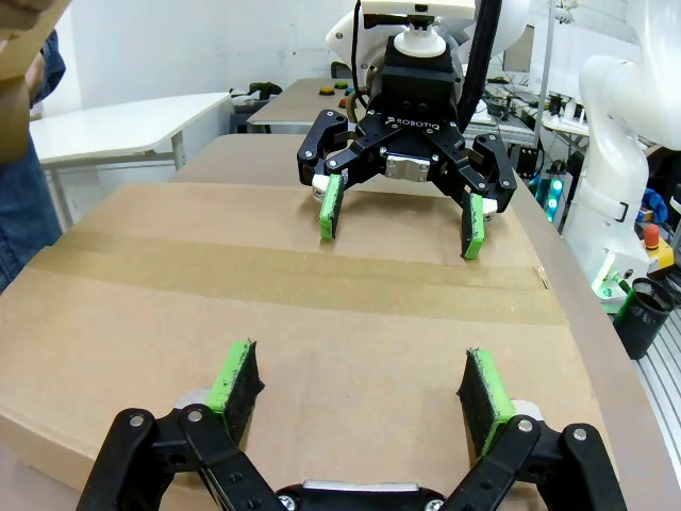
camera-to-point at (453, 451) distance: 0.13 m
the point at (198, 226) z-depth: 0.27 m
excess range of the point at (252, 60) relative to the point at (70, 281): 2.96 m
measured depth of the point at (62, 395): 0.14 m
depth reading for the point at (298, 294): 0.21 m
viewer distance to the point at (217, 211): 0.29 m
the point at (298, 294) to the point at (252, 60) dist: 3.71 m
